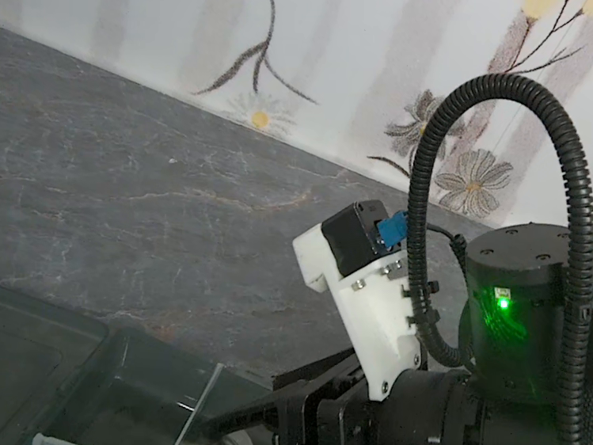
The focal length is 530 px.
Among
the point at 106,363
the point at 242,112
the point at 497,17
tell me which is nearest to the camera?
the point at 106,363

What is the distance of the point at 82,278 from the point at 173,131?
19.4 cm

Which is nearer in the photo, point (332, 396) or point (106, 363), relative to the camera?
point (332, 396)

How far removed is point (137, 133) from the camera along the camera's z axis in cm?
59.5

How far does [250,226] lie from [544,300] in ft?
1.27

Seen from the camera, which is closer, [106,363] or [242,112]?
[106,363]

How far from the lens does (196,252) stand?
0.52m

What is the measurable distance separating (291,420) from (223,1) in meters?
0.47

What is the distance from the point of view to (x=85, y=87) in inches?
24.26

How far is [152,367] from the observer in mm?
414

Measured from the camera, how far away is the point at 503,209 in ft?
2.34

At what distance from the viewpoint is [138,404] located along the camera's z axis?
0.42 metres

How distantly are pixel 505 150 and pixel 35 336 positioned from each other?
518 mm

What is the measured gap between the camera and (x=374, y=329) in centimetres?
27.8

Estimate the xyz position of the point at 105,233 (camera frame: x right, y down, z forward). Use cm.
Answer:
(-14.3, 0.7, 50.4)

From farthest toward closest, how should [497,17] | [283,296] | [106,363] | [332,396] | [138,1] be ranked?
[138,1], [497,17], [283,296], [106,363], [332,396]

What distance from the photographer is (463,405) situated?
248 mm

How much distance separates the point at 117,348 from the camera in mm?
402

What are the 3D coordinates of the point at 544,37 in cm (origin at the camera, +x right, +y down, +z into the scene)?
(28.7, -20.5, 56.3)

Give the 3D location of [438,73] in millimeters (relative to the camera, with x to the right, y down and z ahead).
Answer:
(169, -169, 614)

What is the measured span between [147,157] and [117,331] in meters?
0.22

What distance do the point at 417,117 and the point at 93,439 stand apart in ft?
1.47

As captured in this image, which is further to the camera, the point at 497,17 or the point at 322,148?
the point at 322,148
